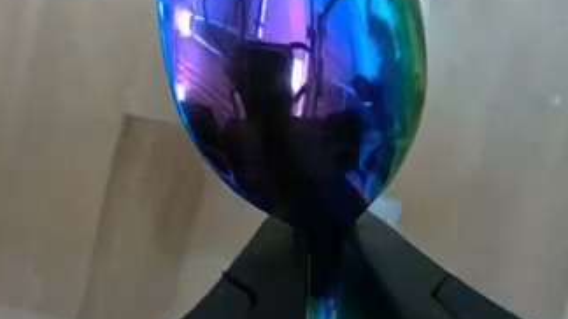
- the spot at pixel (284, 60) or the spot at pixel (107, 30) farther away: the spot at pixel (107, 30)
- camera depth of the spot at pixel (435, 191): 14.4 cm
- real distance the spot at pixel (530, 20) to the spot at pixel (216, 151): 9.4 cm
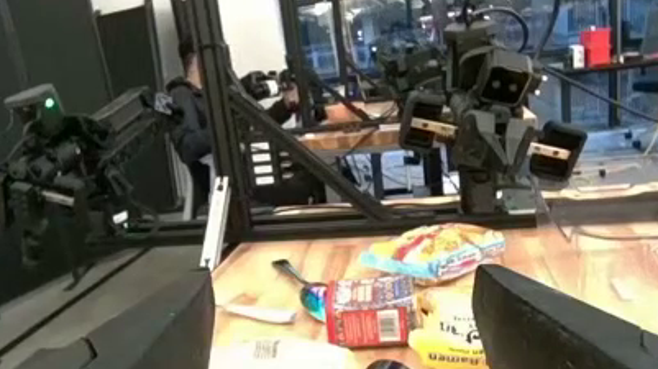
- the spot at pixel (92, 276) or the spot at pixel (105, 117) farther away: the spot at pixel (92, 276)
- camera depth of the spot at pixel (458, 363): 40.9 cm
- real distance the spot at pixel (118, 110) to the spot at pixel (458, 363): 53.1 cm
